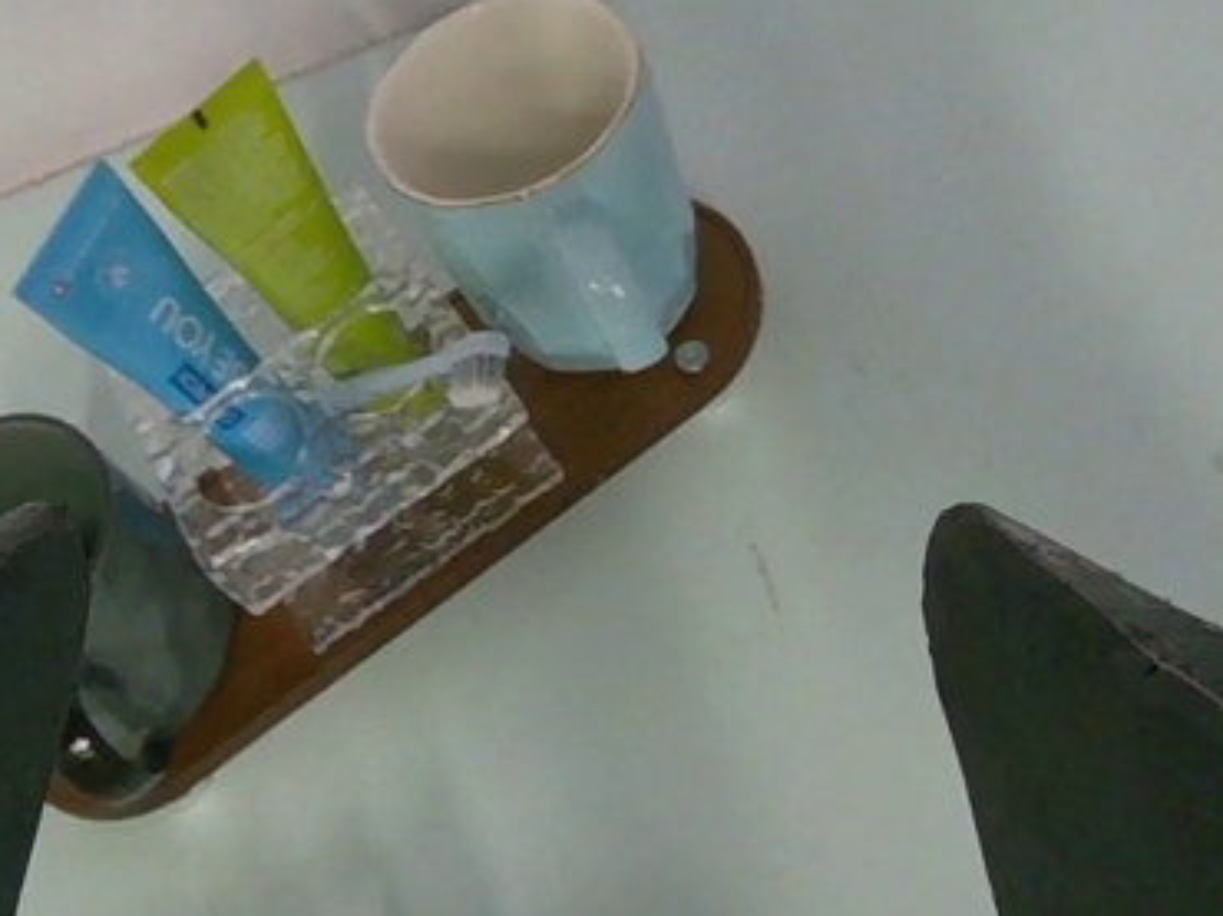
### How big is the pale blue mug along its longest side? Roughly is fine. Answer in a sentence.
The physical length of the pale blue mug comes to roughly 117 millimetres.

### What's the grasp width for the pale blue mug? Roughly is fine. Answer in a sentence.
The width of the pale blue mug is 74 millimetres.

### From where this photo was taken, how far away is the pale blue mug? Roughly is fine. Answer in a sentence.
From the viewpoint of this photo, the pale blue mug is 434 millimetres away.

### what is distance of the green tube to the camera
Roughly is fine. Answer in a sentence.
From the viewpoint of this photo, the green tube is 395 millimetres away.

